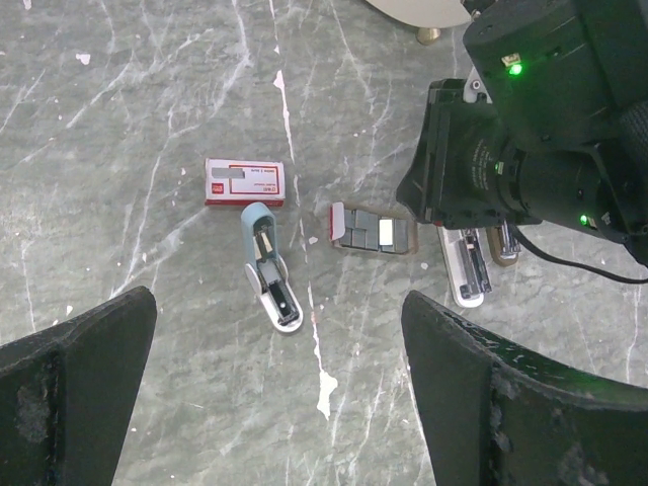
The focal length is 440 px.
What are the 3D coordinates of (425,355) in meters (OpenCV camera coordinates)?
(0.028, 0.032, 0.124)

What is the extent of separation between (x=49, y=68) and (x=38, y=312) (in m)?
0.210

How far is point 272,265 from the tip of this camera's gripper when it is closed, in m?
0.206

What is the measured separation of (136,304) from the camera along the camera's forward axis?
126mm

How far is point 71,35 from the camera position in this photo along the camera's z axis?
1.226ft

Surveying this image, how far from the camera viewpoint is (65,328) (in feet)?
0.330

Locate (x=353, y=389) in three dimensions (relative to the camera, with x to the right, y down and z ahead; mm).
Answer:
(25, 124, 372)

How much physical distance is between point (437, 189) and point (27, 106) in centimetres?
33.6

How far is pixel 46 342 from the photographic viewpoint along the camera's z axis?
90 mm

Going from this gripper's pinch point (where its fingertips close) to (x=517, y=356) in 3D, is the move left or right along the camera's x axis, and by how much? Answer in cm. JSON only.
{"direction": "right", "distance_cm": 5.6}

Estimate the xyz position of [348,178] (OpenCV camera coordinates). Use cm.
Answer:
(2.3, -6.2, 42.5)

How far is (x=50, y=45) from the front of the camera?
1.198 feet

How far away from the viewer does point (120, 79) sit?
37.8 cm

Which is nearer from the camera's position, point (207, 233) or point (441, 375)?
point (441, 375)

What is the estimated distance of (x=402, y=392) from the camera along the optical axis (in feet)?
1.262

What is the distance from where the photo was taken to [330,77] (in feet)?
1.477

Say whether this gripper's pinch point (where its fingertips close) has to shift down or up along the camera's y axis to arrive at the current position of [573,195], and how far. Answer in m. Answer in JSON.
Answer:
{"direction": "up", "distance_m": 0.041}

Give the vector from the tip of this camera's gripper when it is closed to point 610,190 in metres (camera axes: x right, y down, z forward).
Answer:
(0.143, -0.042, 0.054)

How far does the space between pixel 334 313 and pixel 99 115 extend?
0.266 metres

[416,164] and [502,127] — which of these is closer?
[502,127]

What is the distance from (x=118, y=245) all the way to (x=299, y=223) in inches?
6.06

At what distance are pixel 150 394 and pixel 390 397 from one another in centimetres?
19.8

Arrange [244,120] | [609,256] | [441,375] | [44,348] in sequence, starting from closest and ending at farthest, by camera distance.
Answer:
[44,348] < [441,375] < [244,120] < [609,256]

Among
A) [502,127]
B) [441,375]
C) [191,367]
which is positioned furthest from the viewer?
[191,367]

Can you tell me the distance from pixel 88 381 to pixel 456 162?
25.7cm

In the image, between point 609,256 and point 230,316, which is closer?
point 230,316

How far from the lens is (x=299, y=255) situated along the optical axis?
1.274 ft
